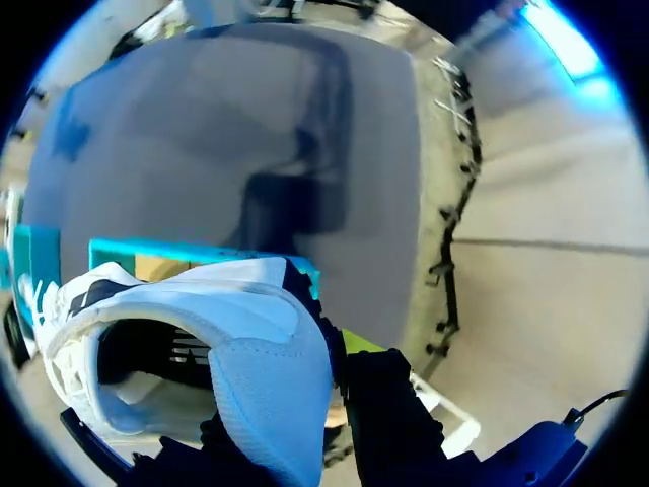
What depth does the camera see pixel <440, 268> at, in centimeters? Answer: 124.5
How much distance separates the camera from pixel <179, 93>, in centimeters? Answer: 31.5
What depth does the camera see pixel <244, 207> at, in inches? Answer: 14.3
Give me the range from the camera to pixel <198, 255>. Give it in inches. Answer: 9.1
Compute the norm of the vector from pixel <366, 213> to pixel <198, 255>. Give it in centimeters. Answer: 30.3
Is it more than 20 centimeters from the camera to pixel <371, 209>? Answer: yes
